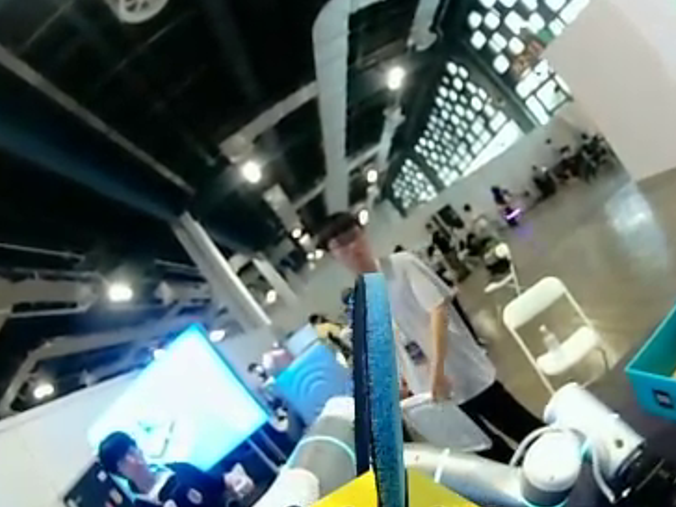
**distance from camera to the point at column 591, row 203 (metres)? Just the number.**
5.540

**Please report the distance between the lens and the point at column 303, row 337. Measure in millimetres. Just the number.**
3552

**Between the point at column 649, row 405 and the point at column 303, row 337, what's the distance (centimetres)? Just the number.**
311.7

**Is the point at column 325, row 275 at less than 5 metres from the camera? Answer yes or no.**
no

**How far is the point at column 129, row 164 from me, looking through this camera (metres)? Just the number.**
4.515

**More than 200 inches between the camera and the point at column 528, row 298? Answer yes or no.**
no

